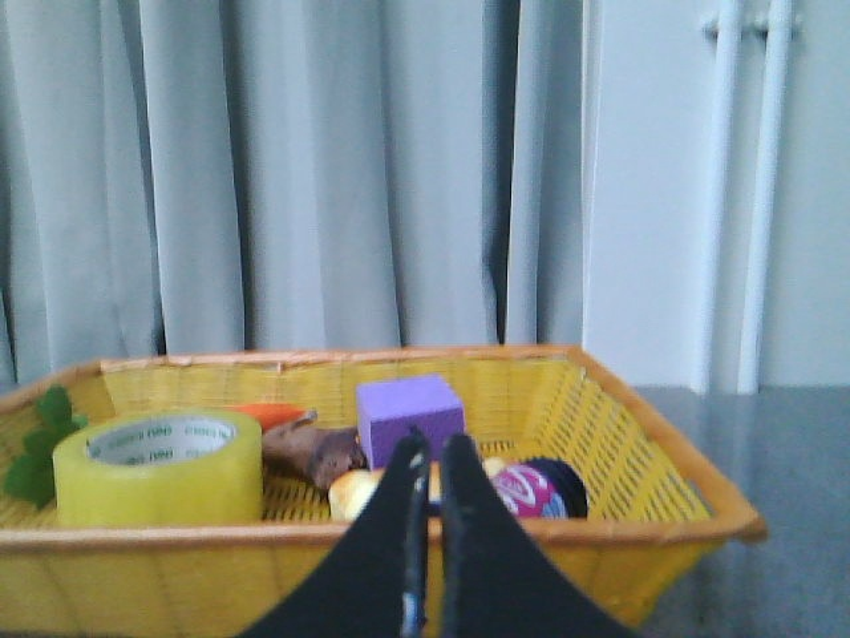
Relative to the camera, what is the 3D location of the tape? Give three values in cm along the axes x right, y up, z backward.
[-13.9, -8.5, -34.0]
